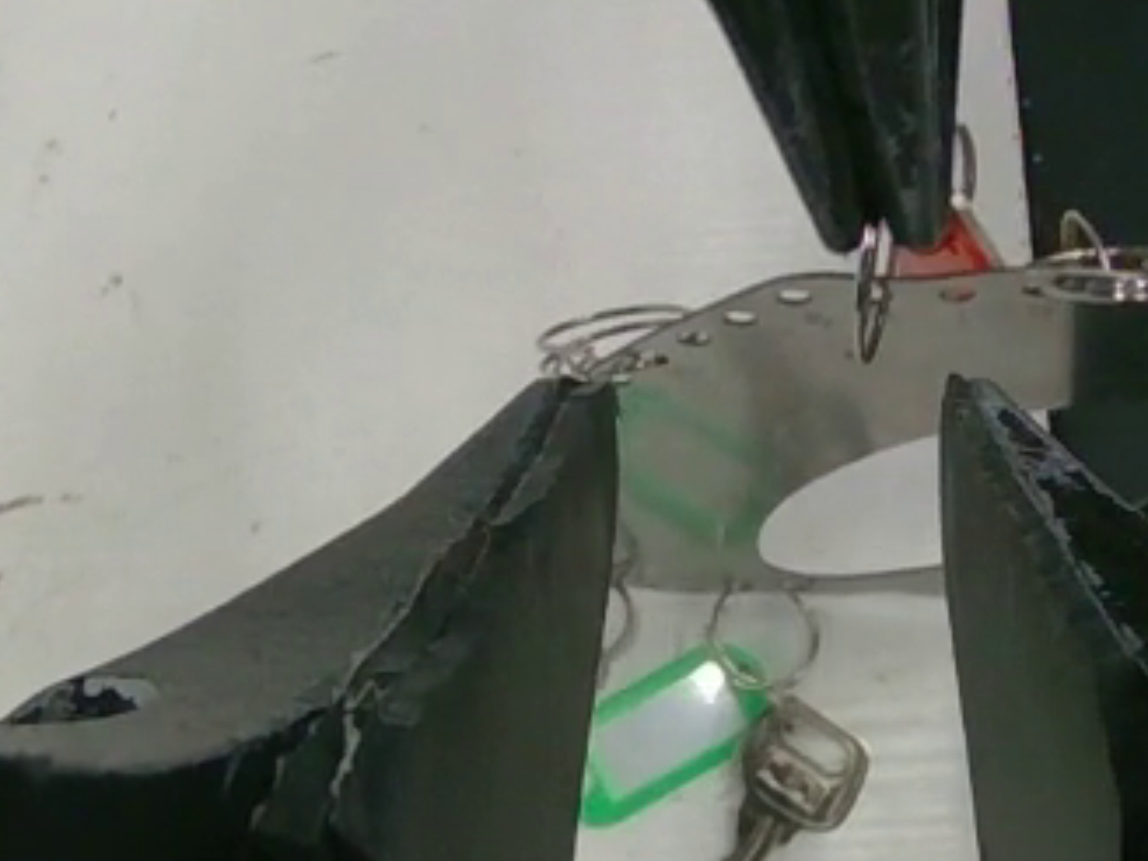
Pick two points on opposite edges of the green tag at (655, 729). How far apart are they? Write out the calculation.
Actual size ≈ 2.2 cm
Edges: (630, 687), (687, 783)
Apparent size = sqrt((687 - 630)^2 + (783 - 687)^2) = 112 px
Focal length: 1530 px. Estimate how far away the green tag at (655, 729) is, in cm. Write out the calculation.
Depth = focal length * actual size / apparent size = 1530 * 2.2 / 112 = 30.1 cm
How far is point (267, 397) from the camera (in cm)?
34.1
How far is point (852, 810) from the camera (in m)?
0.30
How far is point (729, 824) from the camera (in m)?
0.30
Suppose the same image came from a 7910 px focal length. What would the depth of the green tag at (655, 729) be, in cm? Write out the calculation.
Depth = focal length * actual size / apparent size = 7910 * 2.2 / 112 = 155.4 cm
